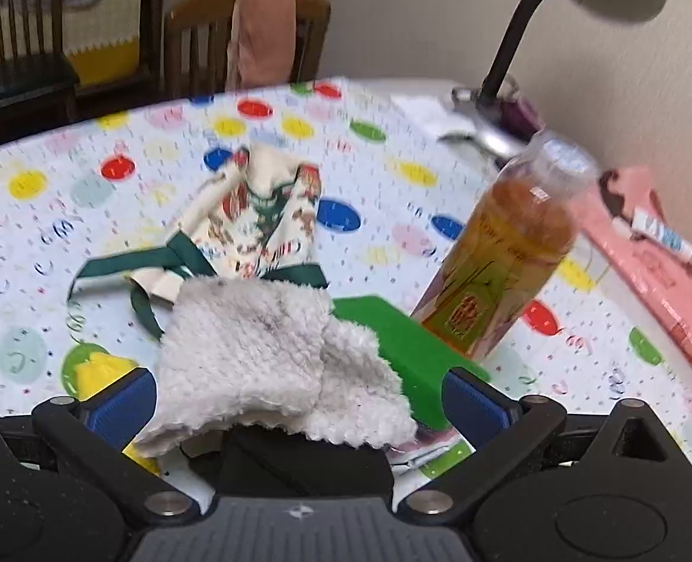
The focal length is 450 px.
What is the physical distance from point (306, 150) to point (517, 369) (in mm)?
310

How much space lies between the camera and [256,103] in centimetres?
51.5

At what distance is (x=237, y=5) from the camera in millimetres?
826

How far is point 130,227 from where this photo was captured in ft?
1.118

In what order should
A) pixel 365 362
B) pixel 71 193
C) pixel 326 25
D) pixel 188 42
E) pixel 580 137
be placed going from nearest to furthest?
pixel 365 362 → pixel 71 193 → pixel 580 137 → pixel 188 42 → pixel 326 25

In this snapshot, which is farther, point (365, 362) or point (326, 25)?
point (326, 25)

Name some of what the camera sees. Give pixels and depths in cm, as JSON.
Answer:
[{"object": "spotted tabletop", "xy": [7, 238], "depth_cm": 29.7}]

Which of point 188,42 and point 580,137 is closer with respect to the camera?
point 580,137

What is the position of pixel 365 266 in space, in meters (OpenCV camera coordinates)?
(0.016, -0.013, 0.378)

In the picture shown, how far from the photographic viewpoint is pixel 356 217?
0.417 m

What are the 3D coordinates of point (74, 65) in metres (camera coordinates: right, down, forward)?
(-1.021, -0.832, 1.332)

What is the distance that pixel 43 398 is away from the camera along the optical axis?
0.229 m

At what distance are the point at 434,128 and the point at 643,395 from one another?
425 mm

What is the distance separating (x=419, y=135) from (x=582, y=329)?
31.8 centimetres

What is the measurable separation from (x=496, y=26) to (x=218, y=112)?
1.796 ft

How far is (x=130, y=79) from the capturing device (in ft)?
5.233

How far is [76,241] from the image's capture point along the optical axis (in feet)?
1.037

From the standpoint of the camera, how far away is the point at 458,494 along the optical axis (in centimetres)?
6.4
